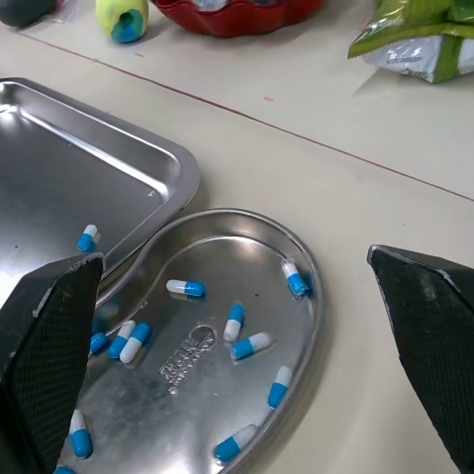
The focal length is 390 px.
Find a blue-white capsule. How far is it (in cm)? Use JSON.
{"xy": [283, 379], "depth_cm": 17.8}
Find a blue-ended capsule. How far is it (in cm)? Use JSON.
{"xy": [127, 328], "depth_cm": 20.9}
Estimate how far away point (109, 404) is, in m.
0.188
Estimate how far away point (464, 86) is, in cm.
30.0
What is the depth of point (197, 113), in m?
0.337
